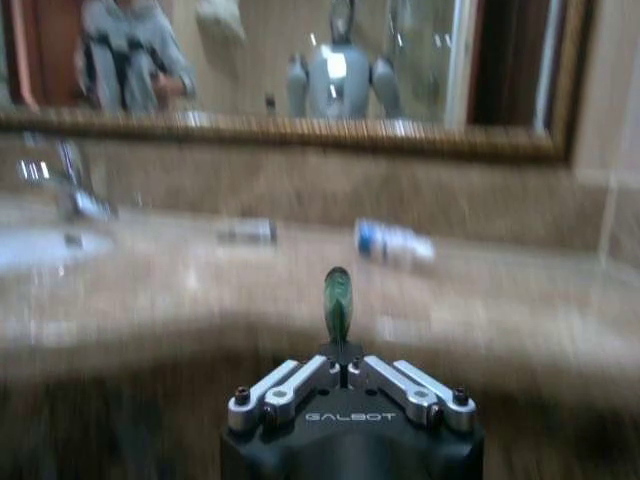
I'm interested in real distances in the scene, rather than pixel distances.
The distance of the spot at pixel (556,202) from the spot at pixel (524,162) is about 86 mm.
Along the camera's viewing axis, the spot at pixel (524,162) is 647 mm out.
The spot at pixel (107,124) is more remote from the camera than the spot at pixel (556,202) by 147 mm.
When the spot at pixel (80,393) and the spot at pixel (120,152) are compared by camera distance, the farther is the spot at pixel (120,152).
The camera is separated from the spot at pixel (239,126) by 727 mm.
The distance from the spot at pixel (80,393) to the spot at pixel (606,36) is 947 mm.
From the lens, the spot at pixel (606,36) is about 628 mm away.
